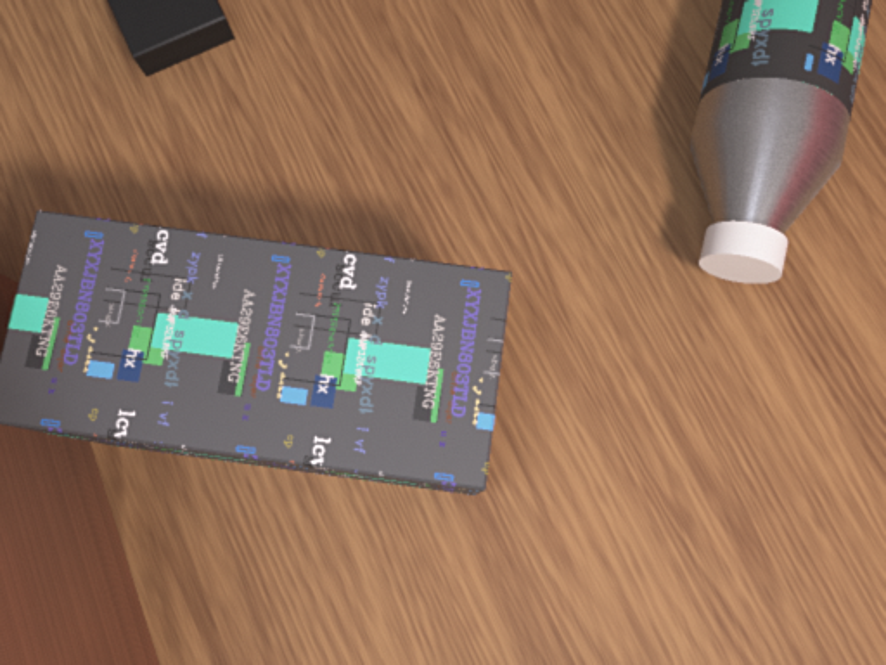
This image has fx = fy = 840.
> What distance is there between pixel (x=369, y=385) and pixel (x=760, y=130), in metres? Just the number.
0.17
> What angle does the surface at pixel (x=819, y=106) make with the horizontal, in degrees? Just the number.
19
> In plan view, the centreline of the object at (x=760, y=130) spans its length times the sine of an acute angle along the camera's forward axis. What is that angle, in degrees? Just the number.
75
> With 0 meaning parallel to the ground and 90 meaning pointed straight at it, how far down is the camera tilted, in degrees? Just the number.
78
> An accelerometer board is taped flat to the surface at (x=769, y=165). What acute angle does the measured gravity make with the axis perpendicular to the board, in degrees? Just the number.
27
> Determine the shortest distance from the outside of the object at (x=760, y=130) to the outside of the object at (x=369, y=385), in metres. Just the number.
0.08
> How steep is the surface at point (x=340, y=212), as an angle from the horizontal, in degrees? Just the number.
0
